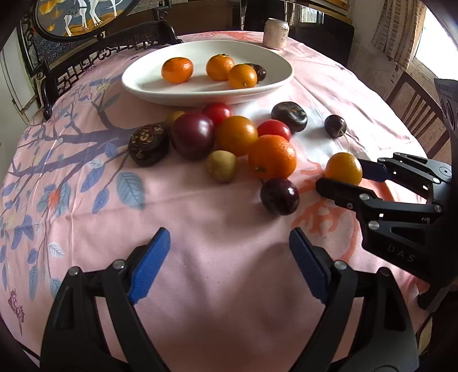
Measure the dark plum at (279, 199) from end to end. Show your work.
Physical size ~ 2.6 cm
Endpoints: (279, 178), (279, 215)
Size in the image = 215 - 178 = 37 px
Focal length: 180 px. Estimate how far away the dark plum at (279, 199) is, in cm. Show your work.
Depth = focal length * physical size / size in the image = 180 * 2.6 / 37 = 12.6 cm
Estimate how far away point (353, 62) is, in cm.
96.8
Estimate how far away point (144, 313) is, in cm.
8.6
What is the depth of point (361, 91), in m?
0.269
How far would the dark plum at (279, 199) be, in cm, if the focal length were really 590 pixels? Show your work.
Depth = focal length * physical size / size in the image = 590 * 2.6 / 37 = 41.5 cm
